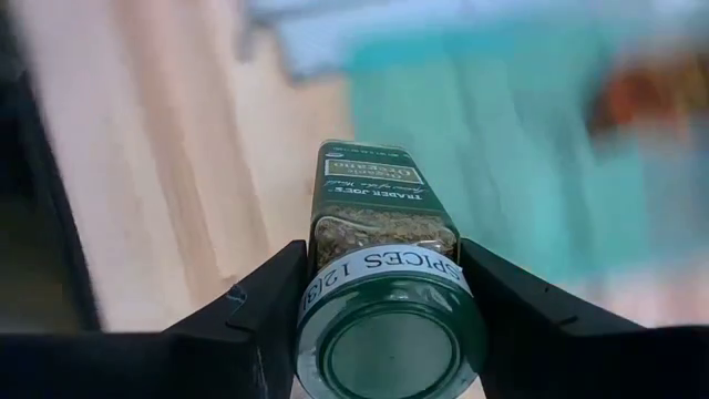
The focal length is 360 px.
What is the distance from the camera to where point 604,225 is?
1.004 ft

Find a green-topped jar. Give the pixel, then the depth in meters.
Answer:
[381,239], 0.087 meters

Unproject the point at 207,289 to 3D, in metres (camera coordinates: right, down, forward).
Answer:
(-0.116, 0.074, 0.287)

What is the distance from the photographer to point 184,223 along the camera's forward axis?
283 millimetres

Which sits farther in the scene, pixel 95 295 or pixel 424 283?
pixel 95 295

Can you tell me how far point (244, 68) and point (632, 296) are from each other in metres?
0.377

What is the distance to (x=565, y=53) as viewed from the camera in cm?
29.8

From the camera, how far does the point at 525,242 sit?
30.2 centimetres

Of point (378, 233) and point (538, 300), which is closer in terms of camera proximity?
point (538, 300)

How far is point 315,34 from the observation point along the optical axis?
0.282 meters

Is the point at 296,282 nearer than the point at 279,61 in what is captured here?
Yes

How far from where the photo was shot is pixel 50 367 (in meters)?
0.034

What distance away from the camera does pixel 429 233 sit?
0.092 metres

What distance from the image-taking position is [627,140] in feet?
0.998

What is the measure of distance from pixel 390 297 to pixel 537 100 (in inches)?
11.28

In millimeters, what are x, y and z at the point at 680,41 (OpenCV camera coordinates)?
(278, -131, 304)

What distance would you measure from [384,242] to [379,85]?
22.7 centimetres

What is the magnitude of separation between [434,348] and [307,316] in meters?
0.028
